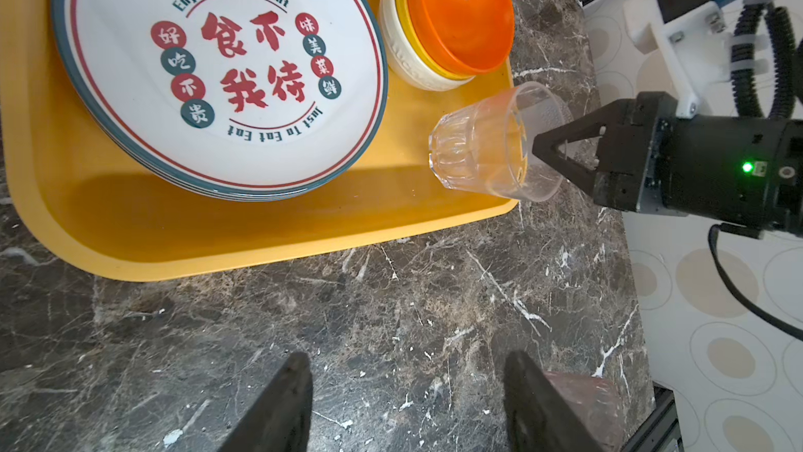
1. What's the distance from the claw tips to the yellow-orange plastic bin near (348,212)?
20.9 cm.
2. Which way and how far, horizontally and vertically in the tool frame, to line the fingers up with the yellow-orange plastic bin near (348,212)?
Left: 4.7 cm, down: 7.2 cm.
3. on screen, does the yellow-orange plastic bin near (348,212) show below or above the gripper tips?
Above.
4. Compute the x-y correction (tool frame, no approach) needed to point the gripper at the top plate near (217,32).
Left: 12.6 cm, up: 6.4 cm.
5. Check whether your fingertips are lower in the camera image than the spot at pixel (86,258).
Yes.
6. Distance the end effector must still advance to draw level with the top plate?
19.2 cm.
